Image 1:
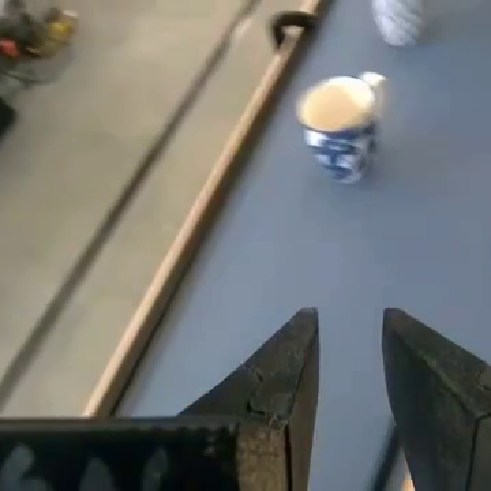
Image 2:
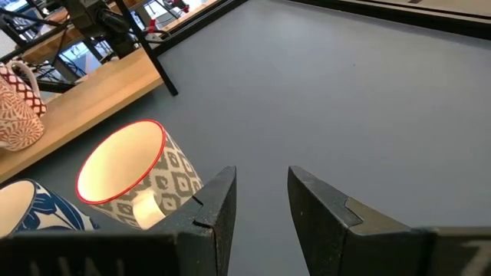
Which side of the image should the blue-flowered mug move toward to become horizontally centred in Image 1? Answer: Left
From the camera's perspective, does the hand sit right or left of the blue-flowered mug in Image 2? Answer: Right
